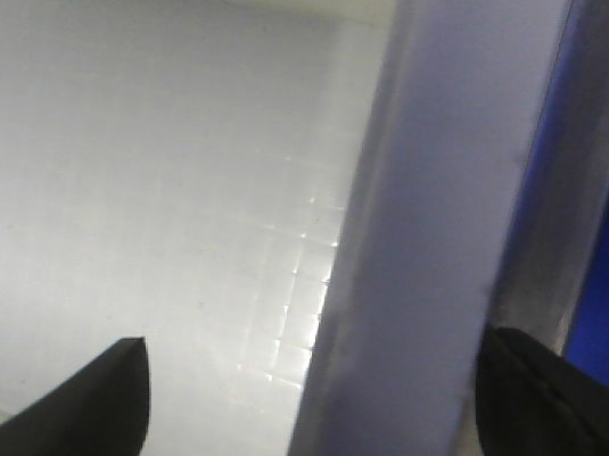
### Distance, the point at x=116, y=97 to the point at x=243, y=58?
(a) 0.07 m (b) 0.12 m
(a) 0.07 m

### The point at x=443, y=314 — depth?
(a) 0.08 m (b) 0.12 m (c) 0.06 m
(a) 0.08 m

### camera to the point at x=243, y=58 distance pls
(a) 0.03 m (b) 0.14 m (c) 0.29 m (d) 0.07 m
(c) 0.29 m

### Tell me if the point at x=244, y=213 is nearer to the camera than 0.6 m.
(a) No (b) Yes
(b) Yes

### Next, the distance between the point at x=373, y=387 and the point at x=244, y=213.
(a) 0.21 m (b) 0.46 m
(a) 0.21 m

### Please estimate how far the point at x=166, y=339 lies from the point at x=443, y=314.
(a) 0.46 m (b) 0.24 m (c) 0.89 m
(b) 0.24 m

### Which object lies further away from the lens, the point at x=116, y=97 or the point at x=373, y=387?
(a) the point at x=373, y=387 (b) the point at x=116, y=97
(b) the point at x=116, y=97

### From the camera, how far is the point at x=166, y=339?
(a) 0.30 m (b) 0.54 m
(a) 0.30 m

